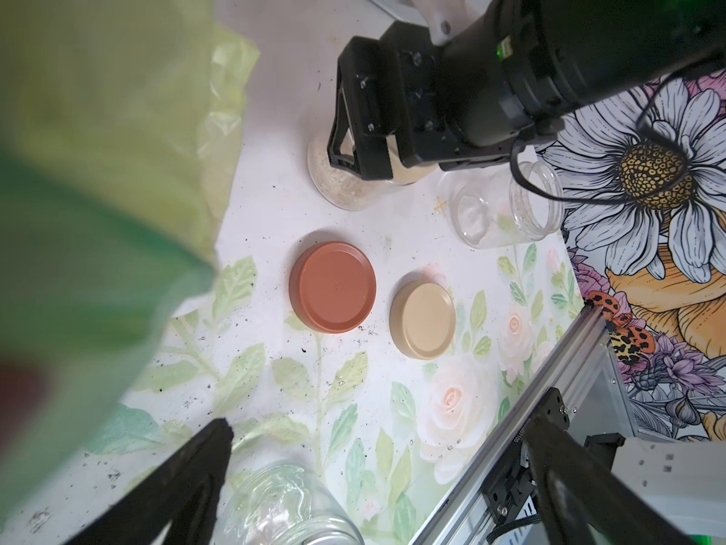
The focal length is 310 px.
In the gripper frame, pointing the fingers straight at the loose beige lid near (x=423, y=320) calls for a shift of 4.5 centimetres to the right and 11.8 centimetres down.
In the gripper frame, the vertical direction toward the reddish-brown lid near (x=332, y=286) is down.
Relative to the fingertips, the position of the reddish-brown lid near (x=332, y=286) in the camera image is higher.
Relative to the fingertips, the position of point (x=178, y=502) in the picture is lower.
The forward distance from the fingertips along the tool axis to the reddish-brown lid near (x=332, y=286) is 18.2 centimetres.
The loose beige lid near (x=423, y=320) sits 24.8 centimetres from the gripper's fingertips.
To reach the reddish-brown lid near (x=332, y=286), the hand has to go left.
